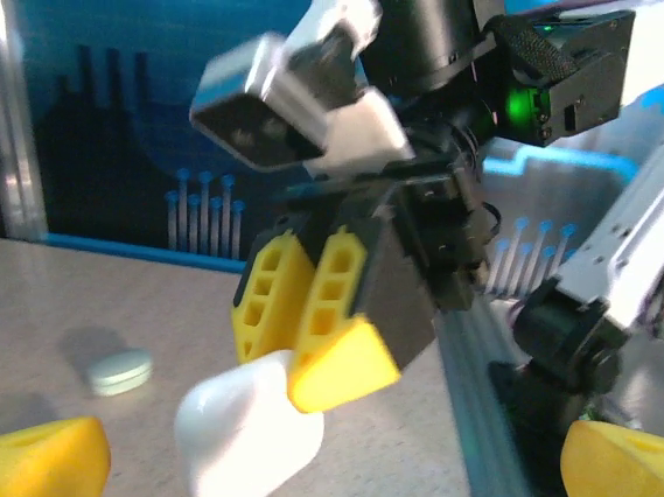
> Determine the physical width of the small white pebble-shaped case at (245, 440).
1) 4.0 centimetres
2) 8.0 centimetres
3) 15.8 centimetres
1
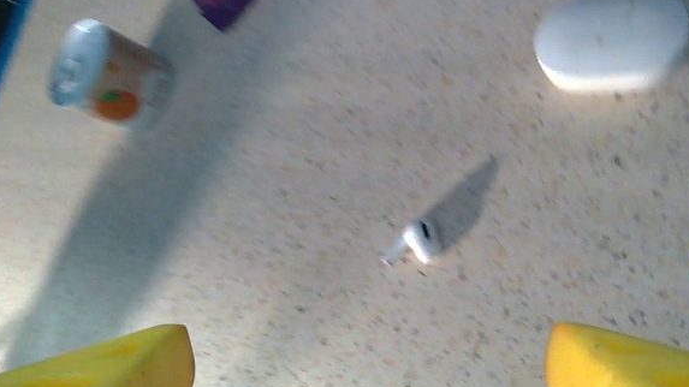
> Determine the physical width of the small can at (107, 76).
1) 2.1 centimetres
2) 11.8 centimetres
3) 6.7 centimetres
4) 3.8 centimetres
3
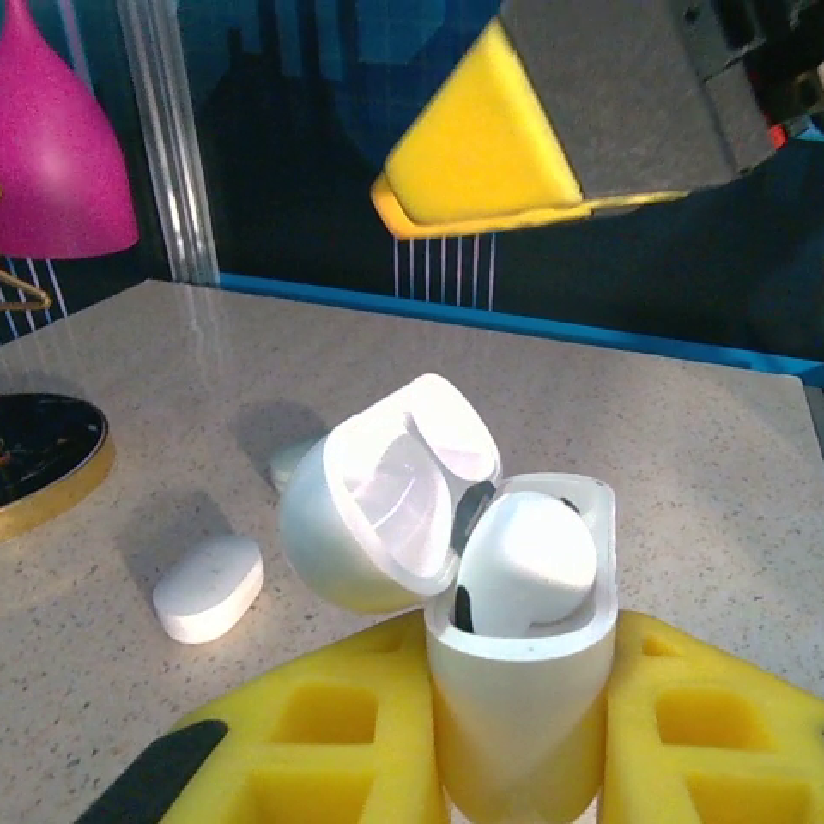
> Determine the physical width of the lid at (373, 514).
1) 1.0 centimetres
2) 2.1 centimetres
3) 0.4 centimetres
4) 4.7 centimetres
2
